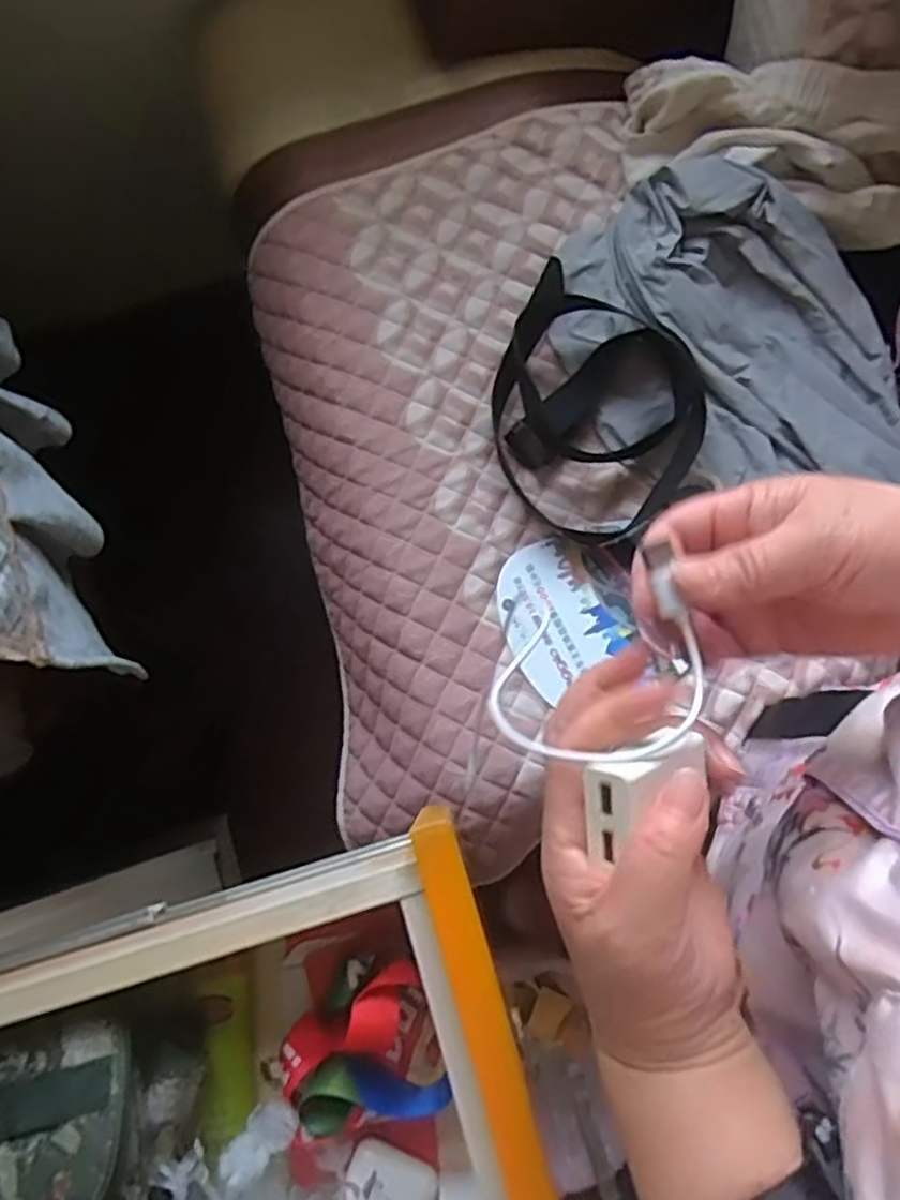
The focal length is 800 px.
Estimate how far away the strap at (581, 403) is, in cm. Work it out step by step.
Edge pixels: (497, 369), (693, 492)
Physical size ~ 20.5 cm
Size in the image = sqrt((693 - 497)**2 + (492 - 369)**2) = 231 px
Depth = focal length * physical size / size in the image = 800 * 20.5 / 231 = 71.0 cm
